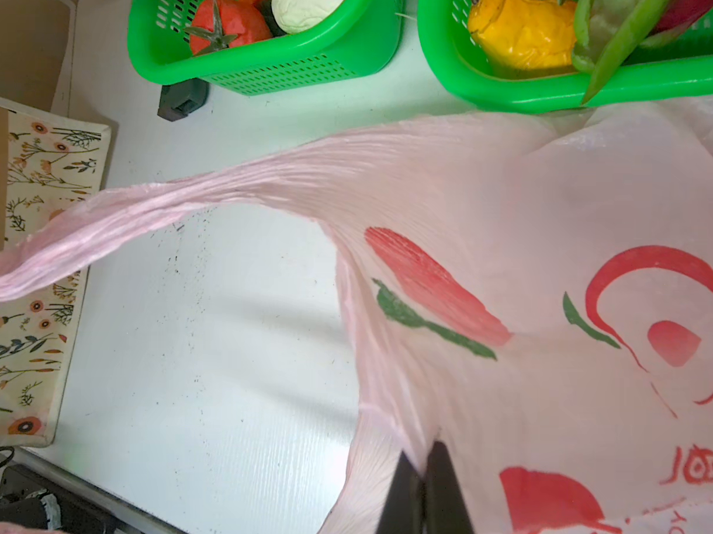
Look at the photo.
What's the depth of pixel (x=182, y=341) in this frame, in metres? Approx. 0.439 metres.
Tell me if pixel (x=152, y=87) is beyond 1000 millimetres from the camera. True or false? False.
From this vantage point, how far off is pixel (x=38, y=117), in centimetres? Approx. 51.8 centimetres.
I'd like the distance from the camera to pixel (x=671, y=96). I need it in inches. Approx. 5.8 inches.
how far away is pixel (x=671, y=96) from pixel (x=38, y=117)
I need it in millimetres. Approx. 627 millimetres.
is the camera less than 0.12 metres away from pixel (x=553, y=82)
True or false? False.
